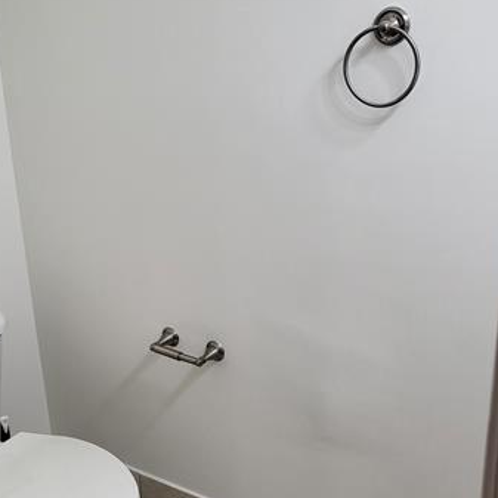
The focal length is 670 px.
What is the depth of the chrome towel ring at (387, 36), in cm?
132.4
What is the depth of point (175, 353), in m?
1.81
